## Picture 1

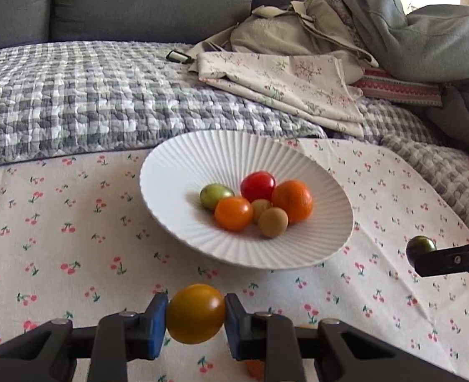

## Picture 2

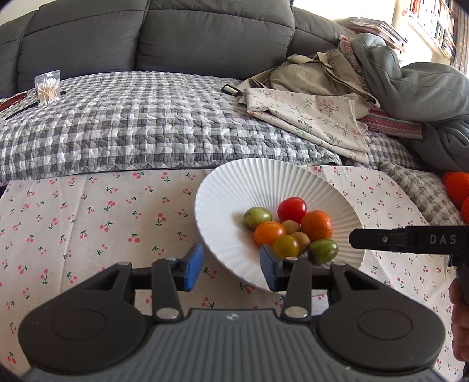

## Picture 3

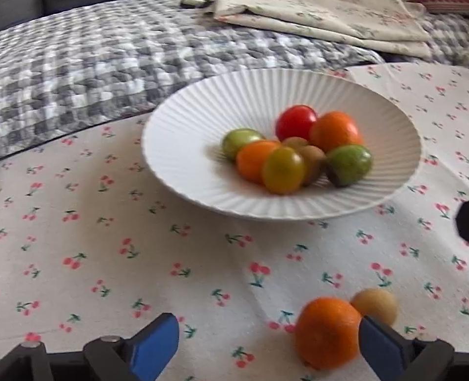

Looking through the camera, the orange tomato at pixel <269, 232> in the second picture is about 8.9 inches away.
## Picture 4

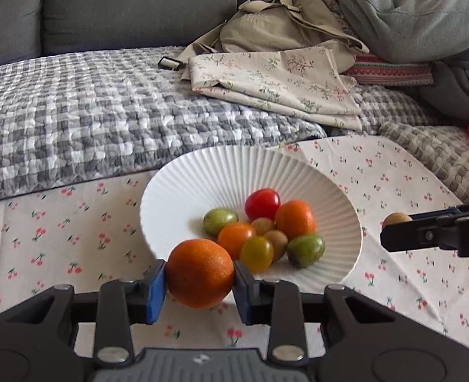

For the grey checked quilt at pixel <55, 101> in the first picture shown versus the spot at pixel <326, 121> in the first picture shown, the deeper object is the spot at pixel <326, 121> in the first picture shown.
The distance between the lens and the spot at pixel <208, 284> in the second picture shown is 8.1 inches.
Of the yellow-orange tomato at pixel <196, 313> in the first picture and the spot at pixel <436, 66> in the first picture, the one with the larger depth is the spot at pixel <436, 66> in the first picture.
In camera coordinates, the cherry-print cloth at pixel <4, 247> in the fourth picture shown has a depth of 9.3 inches.
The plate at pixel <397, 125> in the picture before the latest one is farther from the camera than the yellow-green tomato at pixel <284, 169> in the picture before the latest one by 1.7 inches.
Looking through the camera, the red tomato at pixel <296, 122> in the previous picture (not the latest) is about 11.3 inches away.
